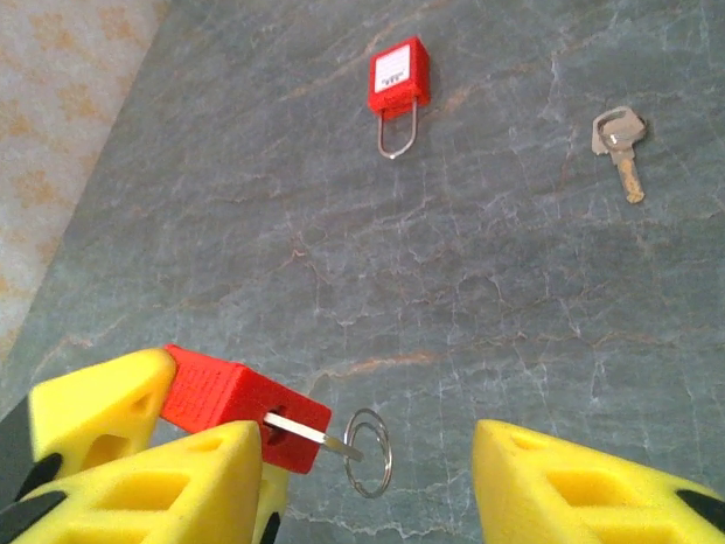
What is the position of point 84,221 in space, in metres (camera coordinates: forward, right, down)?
(0.575, -0.351, -0.064)

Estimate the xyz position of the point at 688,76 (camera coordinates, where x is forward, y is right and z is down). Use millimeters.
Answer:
(217, 157, -94)

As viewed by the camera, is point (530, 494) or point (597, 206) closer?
point (530, 494)

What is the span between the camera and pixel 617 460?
0.072m

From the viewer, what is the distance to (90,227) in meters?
0.559

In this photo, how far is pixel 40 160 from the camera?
0.635 metres

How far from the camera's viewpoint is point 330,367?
0.279 metres

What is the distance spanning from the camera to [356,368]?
0.880 ft

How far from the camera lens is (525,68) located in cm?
27.2

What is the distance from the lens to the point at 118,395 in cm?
12.0

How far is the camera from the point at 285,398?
0.413 feet

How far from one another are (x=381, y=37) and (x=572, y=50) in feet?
0.523

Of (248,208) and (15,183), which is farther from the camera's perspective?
(15,183)

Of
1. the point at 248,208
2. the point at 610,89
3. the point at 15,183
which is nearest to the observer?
the point at 610,89

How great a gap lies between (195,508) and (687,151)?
0.241 meters

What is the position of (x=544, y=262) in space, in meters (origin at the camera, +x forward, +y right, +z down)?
(0.226, 0.091, -0.005)

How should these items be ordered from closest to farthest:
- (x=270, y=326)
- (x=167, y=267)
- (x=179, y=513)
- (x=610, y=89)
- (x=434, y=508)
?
(x=179, y=513) < (x=434, y=508) < (x=610, y=89) < (x=270, y=326) < (x=167, y=267)

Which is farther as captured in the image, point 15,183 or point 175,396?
point 15,183

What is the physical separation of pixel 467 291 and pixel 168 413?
165 mm

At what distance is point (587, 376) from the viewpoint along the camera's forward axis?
0.650 ft

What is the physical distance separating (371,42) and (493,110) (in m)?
0.145

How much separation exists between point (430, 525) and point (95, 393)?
164mm
